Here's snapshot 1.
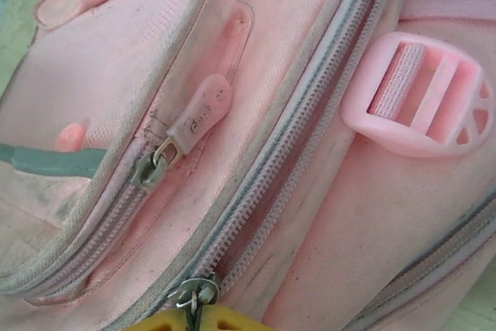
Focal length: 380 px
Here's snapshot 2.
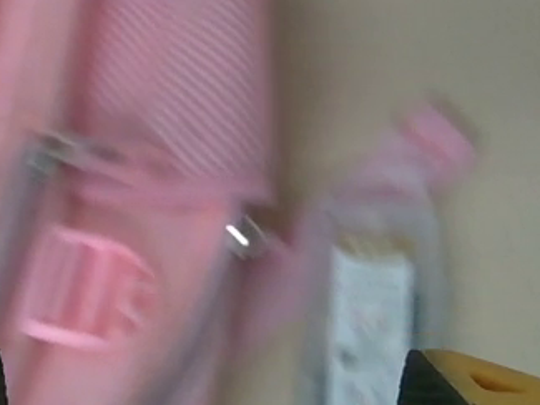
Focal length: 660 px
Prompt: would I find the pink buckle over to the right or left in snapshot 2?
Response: left

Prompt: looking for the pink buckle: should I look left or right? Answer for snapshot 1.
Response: right

